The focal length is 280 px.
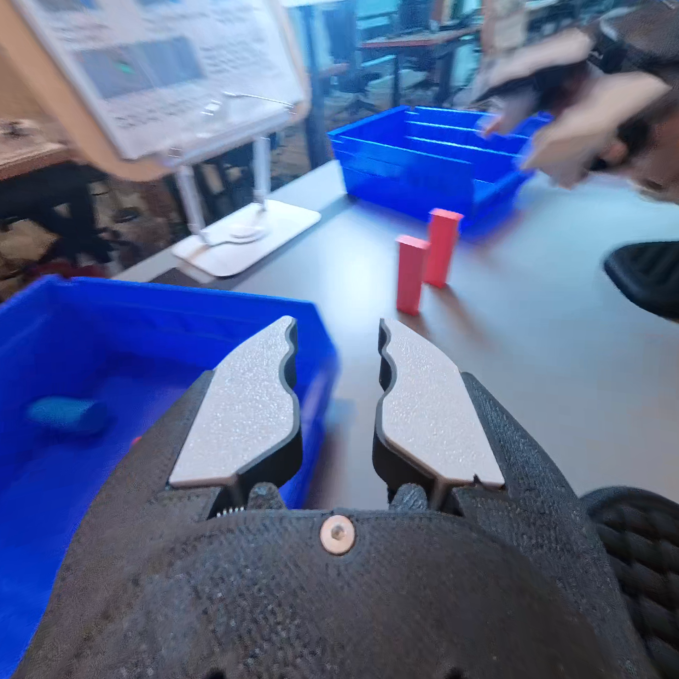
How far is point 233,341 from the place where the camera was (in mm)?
274

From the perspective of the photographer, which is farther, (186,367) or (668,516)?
(186,367)

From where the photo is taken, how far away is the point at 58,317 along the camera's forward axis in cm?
28.8

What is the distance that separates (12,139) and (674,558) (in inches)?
80.92

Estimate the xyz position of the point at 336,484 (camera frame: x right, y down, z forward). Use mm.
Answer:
(-3, 116, 227)

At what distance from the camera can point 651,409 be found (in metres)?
0.240

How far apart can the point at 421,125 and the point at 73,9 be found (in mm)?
537

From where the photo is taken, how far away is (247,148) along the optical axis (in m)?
2.005

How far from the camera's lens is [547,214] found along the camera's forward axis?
0.452 metres

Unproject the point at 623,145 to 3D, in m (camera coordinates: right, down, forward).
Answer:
(0.205, -0.140, 0.205)

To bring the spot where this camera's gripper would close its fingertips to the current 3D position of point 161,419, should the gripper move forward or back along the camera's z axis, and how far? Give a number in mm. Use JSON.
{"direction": "back", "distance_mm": 68}

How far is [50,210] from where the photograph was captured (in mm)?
1468

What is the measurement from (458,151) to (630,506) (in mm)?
601

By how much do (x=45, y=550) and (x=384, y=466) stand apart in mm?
299

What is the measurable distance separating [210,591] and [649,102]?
318 millimetres

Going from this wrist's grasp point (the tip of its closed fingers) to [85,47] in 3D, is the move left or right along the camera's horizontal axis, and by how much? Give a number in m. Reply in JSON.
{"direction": "left", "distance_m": 0.236}

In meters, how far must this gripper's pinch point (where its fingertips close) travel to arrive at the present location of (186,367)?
0.247

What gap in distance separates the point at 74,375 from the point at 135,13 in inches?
14.73

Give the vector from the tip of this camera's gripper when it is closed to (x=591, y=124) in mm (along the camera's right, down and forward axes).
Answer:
(165, -131, 41)

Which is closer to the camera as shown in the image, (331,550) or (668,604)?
(331,550)

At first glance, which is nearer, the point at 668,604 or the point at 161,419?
the point at 161,419

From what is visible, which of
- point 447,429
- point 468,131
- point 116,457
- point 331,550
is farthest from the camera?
point 468,131

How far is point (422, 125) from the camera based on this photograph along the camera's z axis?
0.578 meters

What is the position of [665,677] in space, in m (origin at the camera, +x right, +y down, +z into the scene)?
(0.157, 0.163, 0.138)

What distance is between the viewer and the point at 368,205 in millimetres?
537

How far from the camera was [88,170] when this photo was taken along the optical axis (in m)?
1.229

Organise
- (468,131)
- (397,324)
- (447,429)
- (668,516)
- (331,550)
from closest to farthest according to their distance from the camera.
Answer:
(331,550), (447,429), (397,324), (668,516), (468,131)
